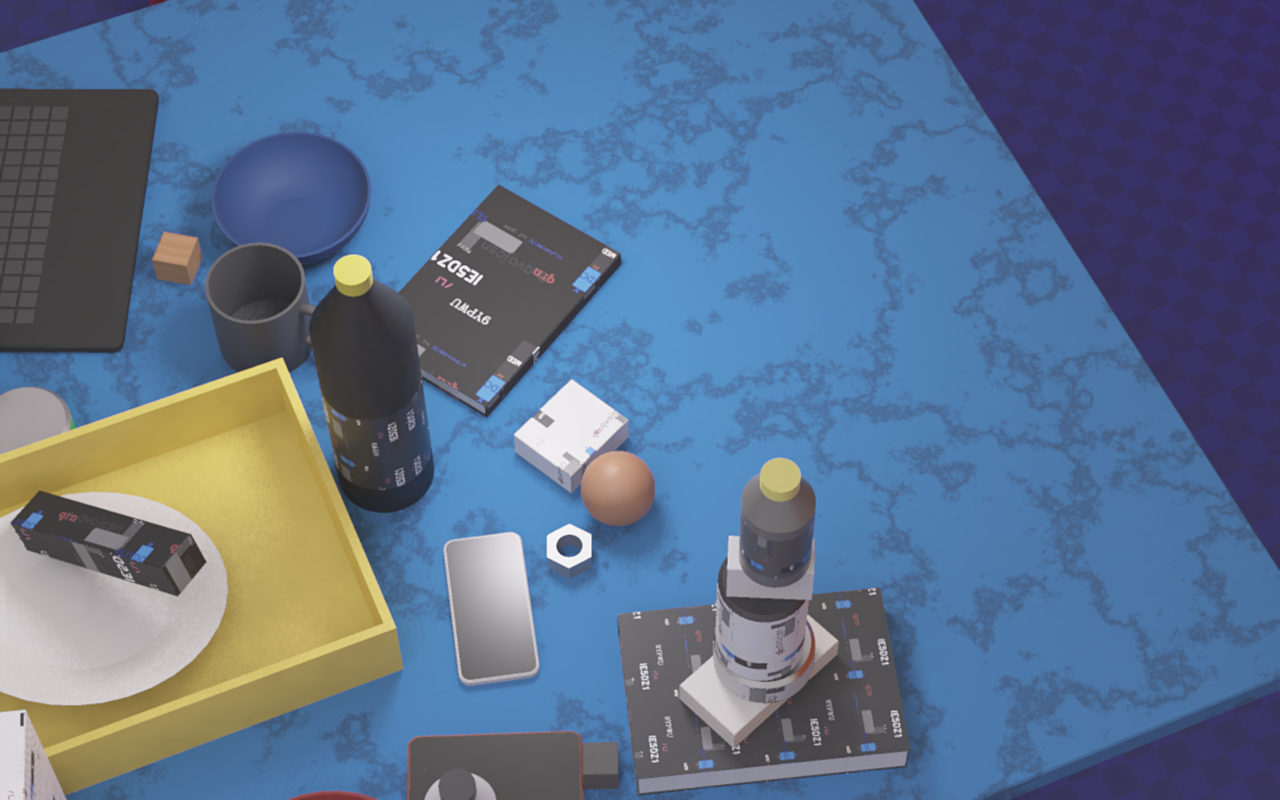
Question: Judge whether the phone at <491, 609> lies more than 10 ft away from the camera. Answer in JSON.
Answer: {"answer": false}

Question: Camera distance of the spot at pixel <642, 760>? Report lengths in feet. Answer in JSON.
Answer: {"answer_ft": 7.1}

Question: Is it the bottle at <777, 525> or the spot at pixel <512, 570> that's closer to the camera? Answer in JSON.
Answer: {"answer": "bottle at <777, 525>"}

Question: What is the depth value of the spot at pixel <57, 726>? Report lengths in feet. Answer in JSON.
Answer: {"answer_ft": 7.3}

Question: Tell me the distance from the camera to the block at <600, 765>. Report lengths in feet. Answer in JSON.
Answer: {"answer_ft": 7.2}

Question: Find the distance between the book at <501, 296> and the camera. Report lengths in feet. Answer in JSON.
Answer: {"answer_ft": 8.1}

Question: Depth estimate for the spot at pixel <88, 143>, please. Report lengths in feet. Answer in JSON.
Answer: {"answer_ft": 8.4}

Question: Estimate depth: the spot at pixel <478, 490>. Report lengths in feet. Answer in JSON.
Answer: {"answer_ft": 7.8}

